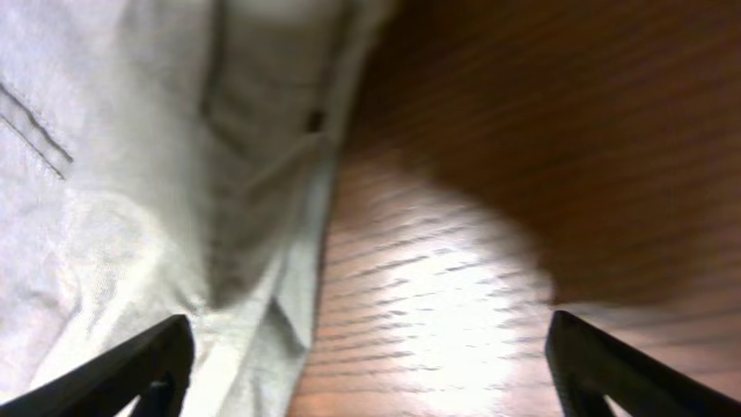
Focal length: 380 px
Up or down, and how much, to bring the fingers in line with the cloth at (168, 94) in the wrist camera picture? Answer: Up: 5.3 cm.
Which direction and how far sideways to align the fingertips with the cloth? Answer: Left: 7.0 cm.
How much more must the gripper move forward for its fingers to be level with the cloth? Answer: 6.3 cm.
